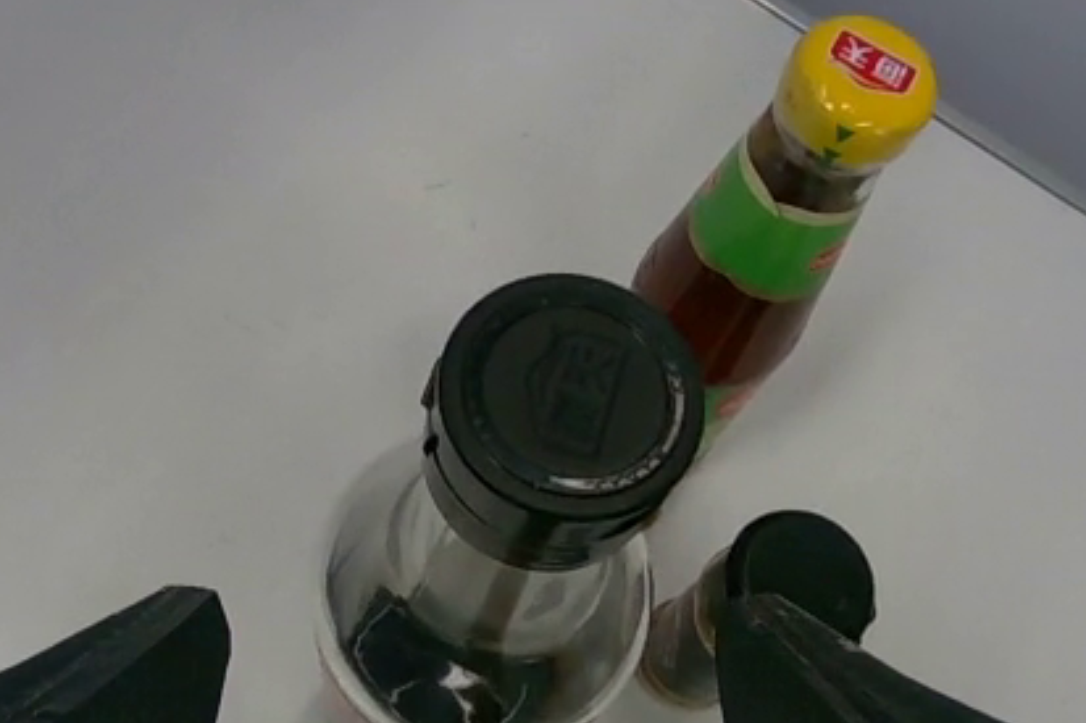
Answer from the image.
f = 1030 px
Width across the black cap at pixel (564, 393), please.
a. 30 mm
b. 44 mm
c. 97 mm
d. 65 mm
a
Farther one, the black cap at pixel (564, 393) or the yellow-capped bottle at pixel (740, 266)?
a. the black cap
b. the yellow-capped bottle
b
